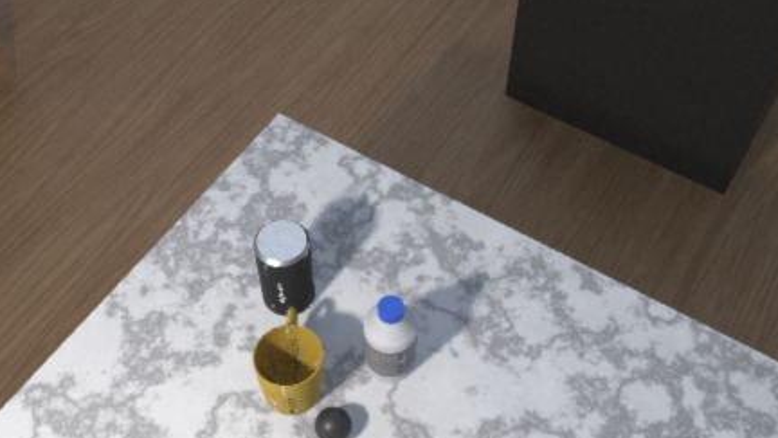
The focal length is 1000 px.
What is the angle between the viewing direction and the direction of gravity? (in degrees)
36
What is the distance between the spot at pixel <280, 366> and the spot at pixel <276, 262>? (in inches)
5.4
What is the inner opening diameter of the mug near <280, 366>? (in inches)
3.0
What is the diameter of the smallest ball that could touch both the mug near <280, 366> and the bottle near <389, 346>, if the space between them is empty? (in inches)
2.0
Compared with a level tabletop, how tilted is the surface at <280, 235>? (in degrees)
0
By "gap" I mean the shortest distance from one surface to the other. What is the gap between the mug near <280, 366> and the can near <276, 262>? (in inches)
0.7
